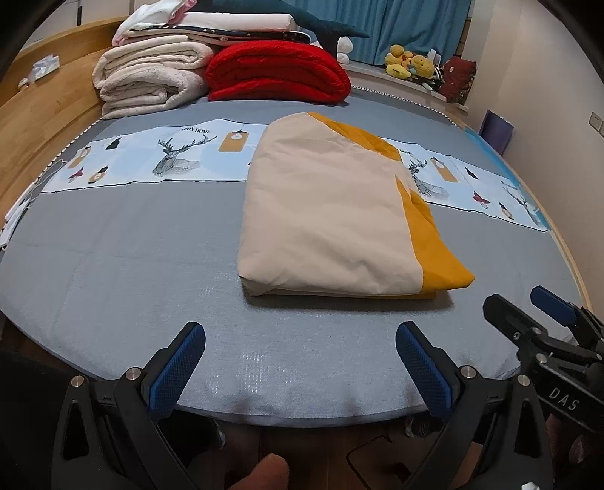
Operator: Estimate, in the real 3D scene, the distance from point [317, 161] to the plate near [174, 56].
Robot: I can't tell, because I don't see any plate.
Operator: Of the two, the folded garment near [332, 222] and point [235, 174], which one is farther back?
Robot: point [235, 174]
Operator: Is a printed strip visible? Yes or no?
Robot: yes
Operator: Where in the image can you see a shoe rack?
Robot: This image doesn't seem to have a shoe rack in it.
